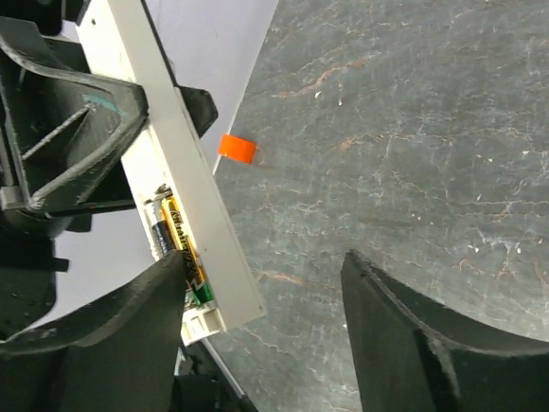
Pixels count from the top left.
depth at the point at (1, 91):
0.19 meters
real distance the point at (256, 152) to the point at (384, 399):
0.53 meters
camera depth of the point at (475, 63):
0.37 meters
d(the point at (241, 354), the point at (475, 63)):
0.43 meters
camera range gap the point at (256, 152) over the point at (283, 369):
0.14 meters
